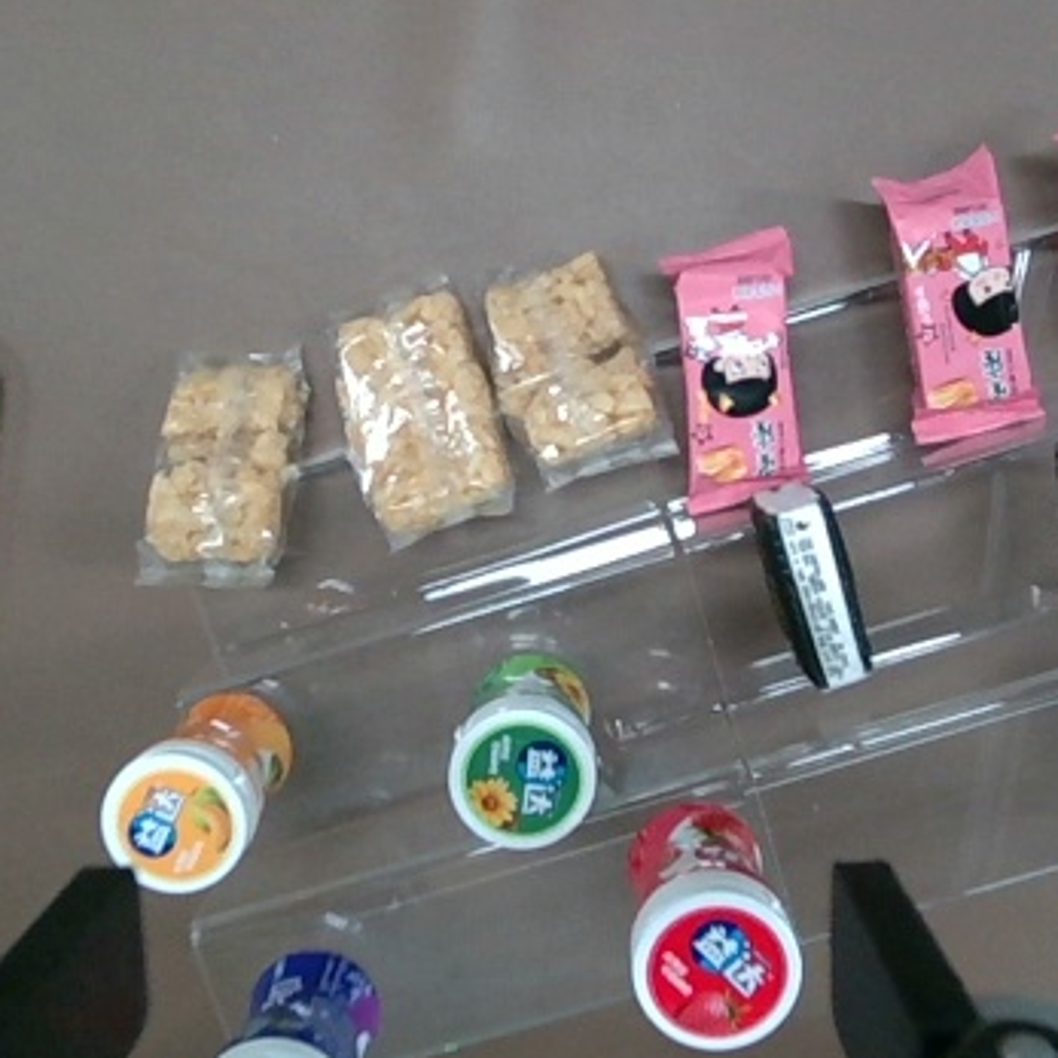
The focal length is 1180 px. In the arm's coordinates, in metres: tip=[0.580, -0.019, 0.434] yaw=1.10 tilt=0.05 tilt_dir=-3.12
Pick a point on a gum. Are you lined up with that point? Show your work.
Gum: at (529, 763)
Where the gripper would land: (578, 504)
Error right in the image ≈ -0.015 m
Error up in the image ≈ -0.078 m
Image right, in the arm's axes = (cos(yaw), sin(yaw)) = (cos(1.10), sin(1.10)) = (0.454, 0.891)
Image up, in the arm's axes = (-sin(yaw), cos(yaw)) = (-0.891, 0.454)
Move = error right * image right + error up * image up = -0.015 * (0.454, 0.891) + (-0.078) * (-0.891, 0.454) = (0.063, -0.049) m
Goal = tip + move = (0.580, -0.019) + (0.063, -0.049) = (0.643, -0.068) m
Distance to move = sqrt(0.063^2 + (-0.049)^2) = 0.080 m
Lined up (within 0.02 m)? 0.080 >= 0.02, so no
